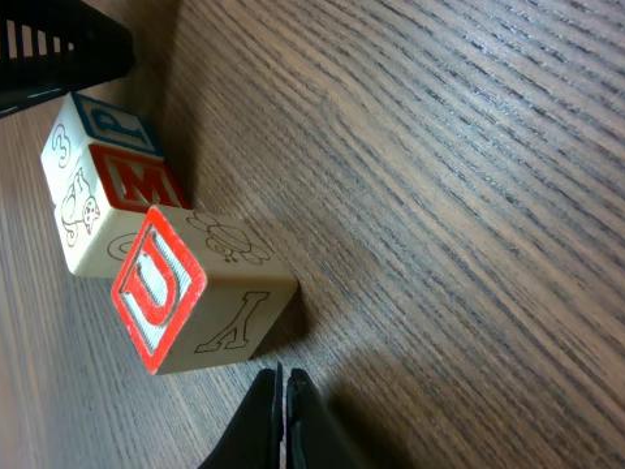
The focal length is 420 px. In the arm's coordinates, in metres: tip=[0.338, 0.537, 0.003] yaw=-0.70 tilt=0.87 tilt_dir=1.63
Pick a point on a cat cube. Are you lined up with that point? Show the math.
Cat cube: at (205, 284)
Spot straight below the gripper: (312, 381)
Gap right in the picture ~ -0.005 m
Gap up in the picture ~ 0.023 m
Picture right, in the arm's axes = (cos(yaw), sin(yaw)) = (cos(-0.70), sin(-0.70)) = (0.765, -0.644)
Picture up, in the arm's axes = (-sin(yaw), cos(yaw)) = (0.644, 0.765)
Move = gap right * picture right + gap up * picture up = -0.005 * (0.765, -0.644) + 0.023 * (0.644, 0.765) = (0.011, 0.021) m
Goal = tip + move = (0.338, 0.537) + (0.011, 0.021) = (0.349, 0.558) m
Distance to move = sqrt(0.011**2 + 0.021**2) = 0.024 m
Lined up (within 0.02 m)? 0.024 >= 0.02, so no
